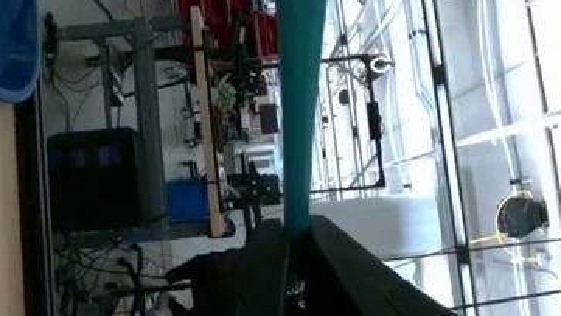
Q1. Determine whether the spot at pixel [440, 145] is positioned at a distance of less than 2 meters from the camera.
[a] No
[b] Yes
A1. a

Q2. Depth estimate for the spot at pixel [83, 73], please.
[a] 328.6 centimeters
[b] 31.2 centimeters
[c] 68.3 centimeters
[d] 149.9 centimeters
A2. a

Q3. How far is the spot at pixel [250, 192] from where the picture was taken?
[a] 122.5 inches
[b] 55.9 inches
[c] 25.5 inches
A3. a

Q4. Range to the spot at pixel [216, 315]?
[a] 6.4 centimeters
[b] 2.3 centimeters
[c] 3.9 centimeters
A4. a

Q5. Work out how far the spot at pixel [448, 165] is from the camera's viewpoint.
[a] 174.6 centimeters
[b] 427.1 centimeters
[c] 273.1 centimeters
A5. b

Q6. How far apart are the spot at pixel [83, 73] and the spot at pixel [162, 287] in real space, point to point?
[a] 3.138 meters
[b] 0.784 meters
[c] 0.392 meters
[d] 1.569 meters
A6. d

